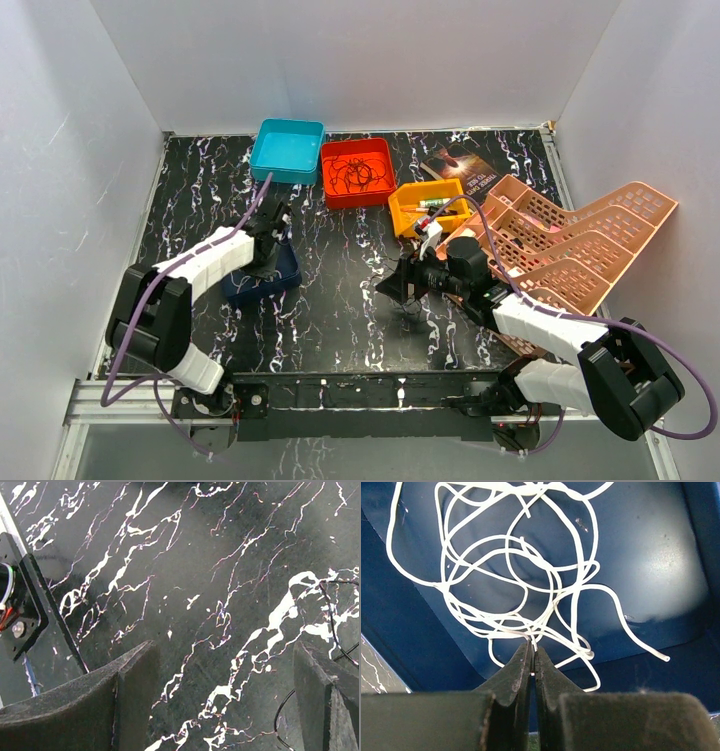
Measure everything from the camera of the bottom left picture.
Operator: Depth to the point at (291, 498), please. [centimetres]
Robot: About 25.3 cm
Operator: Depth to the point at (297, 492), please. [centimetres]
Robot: About 25.0 cm
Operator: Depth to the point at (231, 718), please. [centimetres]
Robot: About 24.9 cm
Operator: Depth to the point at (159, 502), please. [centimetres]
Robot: About 34.8 cm
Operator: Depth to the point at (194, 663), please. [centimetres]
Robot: About 28.0 cm
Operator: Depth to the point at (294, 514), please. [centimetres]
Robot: About 24.8 cm
